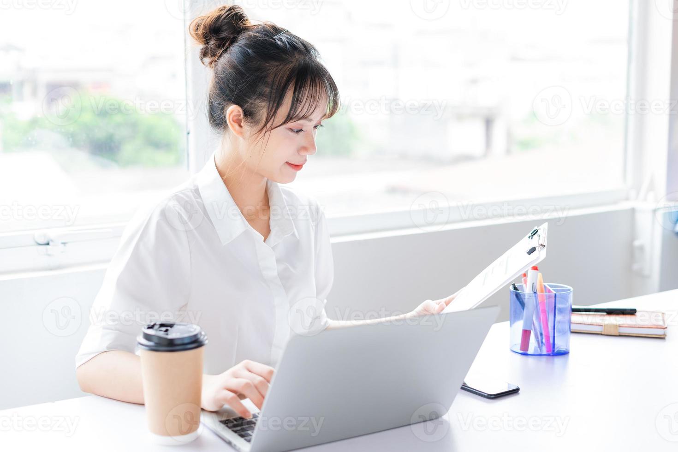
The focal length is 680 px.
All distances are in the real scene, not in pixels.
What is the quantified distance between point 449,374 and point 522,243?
1.08ft

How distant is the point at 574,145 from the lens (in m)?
3.00

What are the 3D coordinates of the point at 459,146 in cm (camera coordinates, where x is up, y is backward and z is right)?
(31, -265, 47)

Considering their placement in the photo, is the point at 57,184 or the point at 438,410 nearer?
the point at 438,410

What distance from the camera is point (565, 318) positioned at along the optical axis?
1308 millimetres

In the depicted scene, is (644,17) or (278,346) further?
(644,17)

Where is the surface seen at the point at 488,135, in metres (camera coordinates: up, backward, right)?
(0.36, -2.74, 0.60)

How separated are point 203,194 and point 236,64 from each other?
280mm

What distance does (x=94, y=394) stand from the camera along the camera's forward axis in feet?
3.66

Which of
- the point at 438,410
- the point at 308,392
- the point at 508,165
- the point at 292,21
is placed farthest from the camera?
the point at 508,165

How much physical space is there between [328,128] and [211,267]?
1089 mm

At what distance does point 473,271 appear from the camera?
2.47 m

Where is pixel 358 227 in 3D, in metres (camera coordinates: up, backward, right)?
(-0.01, -2.30, 0.07)

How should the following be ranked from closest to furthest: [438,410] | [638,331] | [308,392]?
[308,392]
[438,410]
[638,331]

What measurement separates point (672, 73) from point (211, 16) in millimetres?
2318

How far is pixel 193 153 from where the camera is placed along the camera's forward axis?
201 centimetres

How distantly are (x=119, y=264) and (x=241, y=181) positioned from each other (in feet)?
1.11

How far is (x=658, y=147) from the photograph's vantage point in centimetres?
304

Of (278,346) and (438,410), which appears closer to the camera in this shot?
(438,410)

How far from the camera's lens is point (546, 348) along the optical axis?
130 cm

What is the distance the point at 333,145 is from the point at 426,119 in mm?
406

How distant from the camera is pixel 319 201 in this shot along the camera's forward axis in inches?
91.4

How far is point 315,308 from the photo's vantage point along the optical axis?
1551 millimetres
